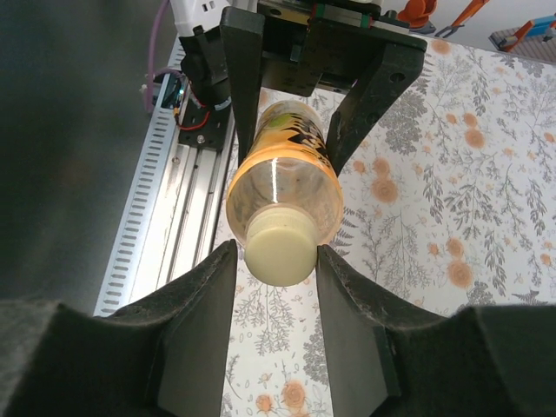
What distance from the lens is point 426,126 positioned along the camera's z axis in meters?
0.618

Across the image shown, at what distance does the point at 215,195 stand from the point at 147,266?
5.48 inches

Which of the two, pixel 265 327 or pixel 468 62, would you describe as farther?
pixel 468 62

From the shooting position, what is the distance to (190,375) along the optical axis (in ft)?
0.239

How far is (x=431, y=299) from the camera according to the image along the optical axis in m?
0.506

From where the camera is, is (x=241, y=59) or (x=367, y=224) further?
(x=367, y=224)

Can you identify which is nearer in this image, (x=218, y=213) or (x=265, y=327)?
(x=265, y=327)

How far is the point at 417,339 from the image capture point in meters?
0.045

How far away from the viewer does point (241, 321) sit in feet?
1.499

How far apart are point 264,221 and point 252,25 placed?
0.318 ft

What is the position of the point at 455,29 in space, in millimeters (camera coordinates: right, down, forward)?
(392, -395, 753)

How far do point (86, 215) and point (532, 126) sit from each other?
2.624 feet

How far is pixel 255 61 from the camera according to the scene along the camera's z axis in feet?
0.593

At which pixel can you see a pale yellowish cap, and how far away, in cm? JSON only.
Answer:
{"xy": [278, 251], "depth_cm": 13.6}

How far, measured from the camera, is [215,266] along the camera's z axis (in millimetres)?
112

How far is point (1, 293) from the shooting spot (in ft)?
1.401

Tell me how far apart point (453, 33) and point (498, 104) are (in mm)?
216

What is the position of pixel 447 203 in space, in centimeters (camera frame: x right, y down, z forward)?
(28.1, -0.6, 56.8)
